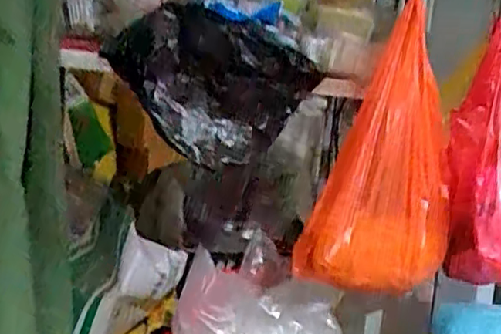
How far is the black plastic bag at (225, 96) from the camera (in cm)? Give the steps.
Edge pixels: (134, 19), (272, 143)
Physical size ≈ 31.4 cm
Size in pixels = √((272 - 134)² + (143 - 19)²) = 186 px
Focal length ≈ 610 px
Distance = focal length × physical size / size in pixels = 610 × 31.4 / 186 = 103.0 cm
